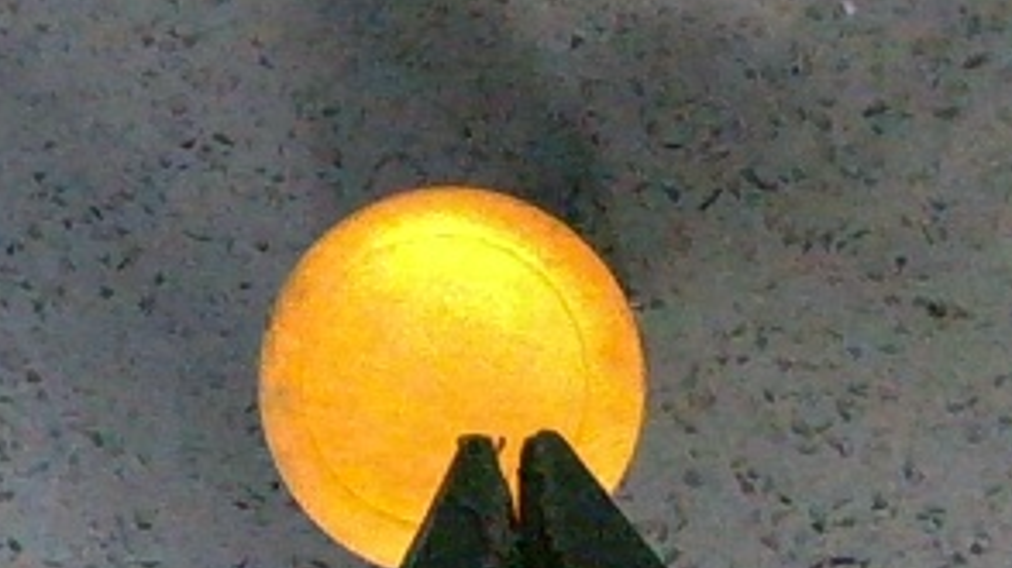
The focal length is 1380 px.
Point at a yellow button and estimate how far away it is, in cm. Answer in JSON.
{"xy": [452, 314], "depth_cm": 13.4}
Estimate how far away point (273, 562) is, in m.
0.21
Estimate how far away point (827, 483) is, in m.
0.20
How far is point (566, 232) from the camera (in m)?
0.14
